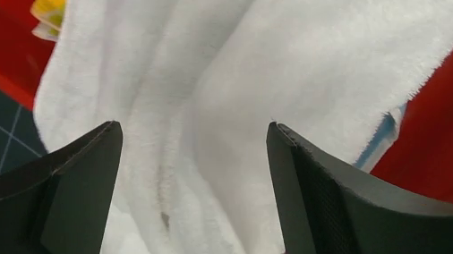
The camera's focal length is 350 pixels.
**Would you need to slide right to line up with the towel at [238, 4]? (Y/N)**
Y.

